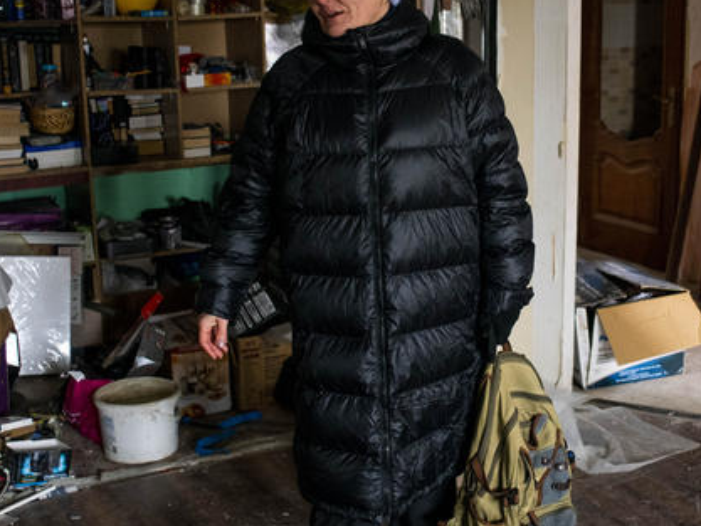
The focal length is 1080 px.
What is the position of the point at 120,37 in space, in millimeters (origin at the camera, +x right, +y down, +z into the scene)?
(-1077, -1065, 5173)

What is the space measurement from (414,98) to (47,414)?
2378 millimetres

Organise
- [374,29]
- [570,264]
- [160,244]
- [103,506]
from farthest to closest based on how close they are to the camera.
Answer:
1. [160,244]
2. [570,264]
3. [103,506]
4. [374,29]

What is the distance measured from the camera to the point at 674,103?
215 inches

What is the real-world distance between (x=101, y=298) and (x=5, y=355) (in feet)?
3.00

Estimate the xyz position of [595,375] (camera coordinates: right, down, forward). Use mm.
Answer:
(949, 434, 4116)

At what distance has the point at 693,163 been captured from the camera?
17.4 ft

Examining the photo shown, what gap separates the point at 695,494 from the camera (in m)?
3.24

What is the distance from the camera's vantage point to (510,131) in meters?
2.27

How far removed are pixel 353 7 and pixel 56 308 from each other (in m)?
2.60

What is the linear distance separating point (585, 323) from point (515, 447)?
6.21 feet

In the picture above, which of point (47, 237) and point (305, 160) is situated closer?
point (305, 160)

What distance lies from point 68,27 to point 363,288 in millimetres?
3161

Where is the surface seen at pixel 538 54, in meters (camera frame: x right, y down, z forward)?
(0.68, -0.75, 3.83)

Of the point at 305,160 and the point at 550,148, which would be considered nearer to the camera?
the point at 305,160

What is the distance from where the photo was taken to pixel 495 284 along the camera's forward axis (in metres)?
2.27

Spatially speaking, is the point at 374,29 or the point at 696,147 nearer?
the point at 374,29

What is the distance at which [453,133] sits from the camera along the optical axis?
2.19m

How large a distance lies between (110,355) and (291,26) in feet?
6.24

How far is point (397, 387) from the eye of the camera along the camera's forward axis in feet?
7.19

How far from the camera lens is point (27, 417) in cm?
389

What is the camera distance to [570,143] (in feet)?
12.6

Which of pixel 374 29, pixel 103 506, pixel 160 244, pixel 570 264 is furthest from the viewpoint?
pixel 160 244
